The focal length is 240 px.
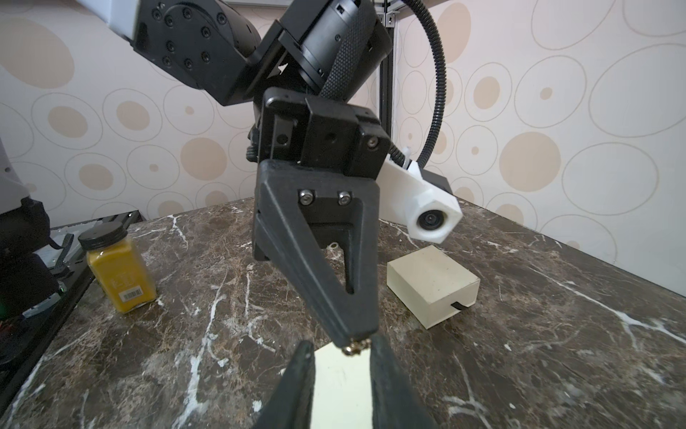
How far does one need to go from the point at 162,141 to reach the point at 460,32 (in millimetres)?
721

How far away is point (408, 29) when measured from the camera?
25.71 inches

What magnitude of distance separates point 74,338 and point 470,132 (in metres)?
0.744

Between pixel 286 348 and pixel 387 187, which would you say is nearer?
pixel 387 187

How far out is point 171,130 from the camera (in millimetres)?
574

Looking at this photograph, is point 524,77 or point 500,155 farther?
point 500,155

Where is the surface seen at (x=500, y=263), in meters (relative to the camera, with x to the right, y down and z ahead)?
(0.238, 0.071, 0.362)

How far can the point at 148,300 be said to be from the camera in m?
0.332

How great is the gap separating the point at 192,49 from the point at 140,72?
52.5 cm

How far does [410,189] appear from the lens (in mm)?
172

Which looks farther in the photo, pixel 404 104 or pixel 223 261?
pixel 404 104

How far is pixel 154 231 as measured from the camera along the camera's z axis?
1.677ft

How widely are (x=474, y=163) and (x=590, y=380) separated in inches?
16.91

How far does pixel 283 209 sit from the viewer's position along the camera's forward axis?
0.113 meters

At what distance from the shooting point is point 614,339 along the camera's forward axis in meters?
0.250

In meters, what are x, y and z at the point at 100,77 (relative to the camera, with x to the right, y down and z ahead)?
(-0.501, -0.262, 0.496)

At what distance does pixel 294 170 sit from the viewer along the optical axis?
0.126 m

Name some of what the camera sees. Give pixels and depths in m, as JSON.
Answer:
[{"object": "yellow spice jar", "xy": [119, 271], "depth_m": 0.300}]
